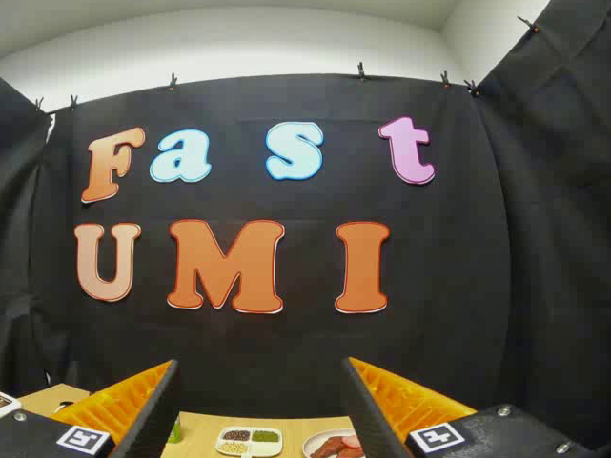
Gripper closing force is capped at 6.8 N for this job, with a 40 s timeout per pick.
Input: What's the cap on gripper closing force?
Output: 6.8 N
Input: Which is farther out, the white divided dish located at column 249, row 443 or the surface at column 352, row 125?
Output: The surface at column 352, row 125
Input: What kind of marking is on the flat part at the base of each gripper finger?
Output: black-and-white square fiducial tag
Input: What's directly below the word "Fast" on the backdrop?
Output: the letters "UMI"
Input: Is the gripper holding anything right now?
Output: No, the fingers are open with nothing between them.
